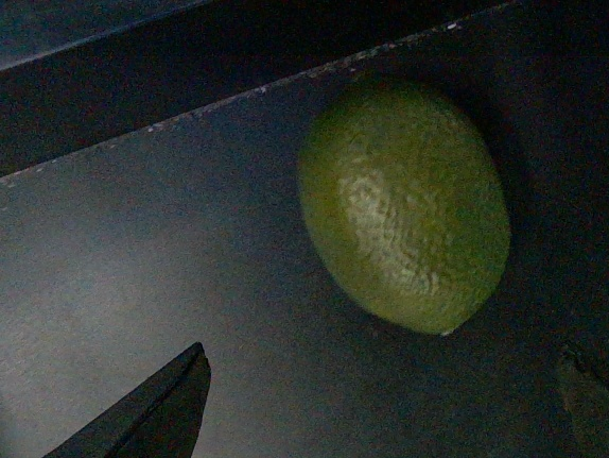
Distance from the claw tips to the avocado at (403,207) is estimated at 4.0 centimeters.
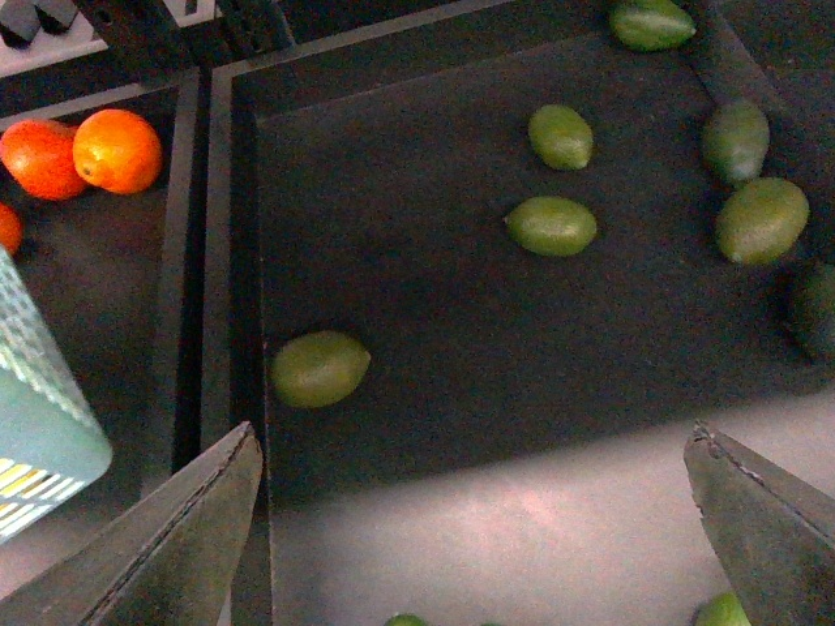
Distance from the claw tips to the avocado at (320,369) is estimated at 33.8 centimeters.
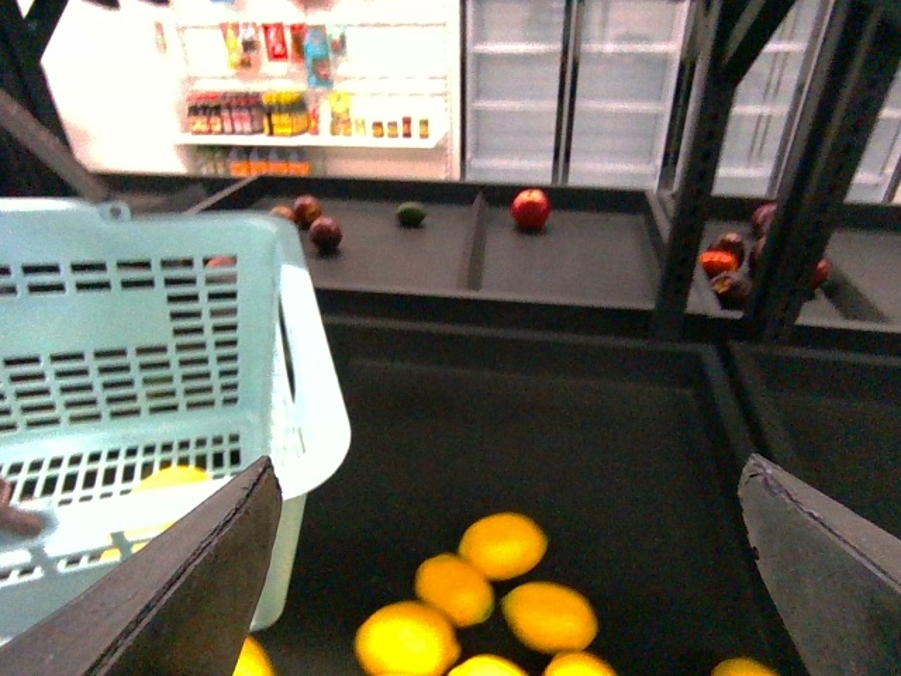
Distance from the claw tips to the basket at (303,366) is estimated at 22.3 centimeters.
